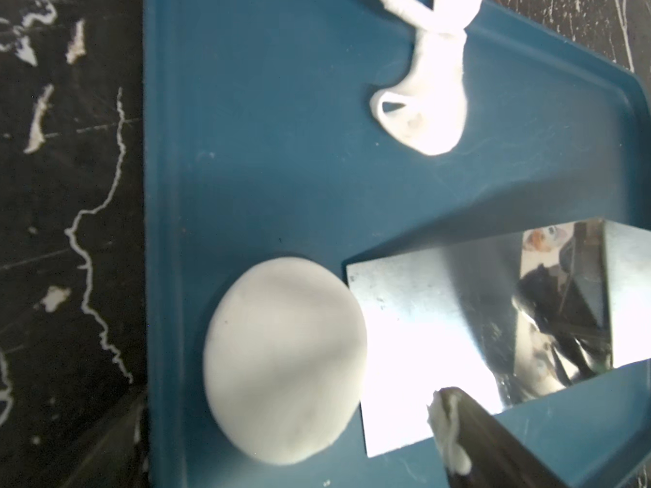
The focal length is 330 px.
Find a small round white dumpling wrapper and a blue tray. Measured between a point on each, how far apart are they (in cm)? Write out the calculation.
Small round white dumpling wrapper: at (286, 348), depth ~ 10.8 cm
Blue tray: at (276, 170), depth ~ 11.9 cm
Difference across the image ~ 5.7 cm
Depth difference = 11.9 - 10.8 = 1.1 cm
Straight-line distance = sqrt(difference across the image**2 + depth difference**2) = sqrt(5.7**2 + 1.1**2) = 5.8 cm
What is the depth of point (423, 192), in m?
0.15
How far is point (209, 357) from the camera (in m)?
0.10
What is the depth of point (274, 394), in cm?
10.6
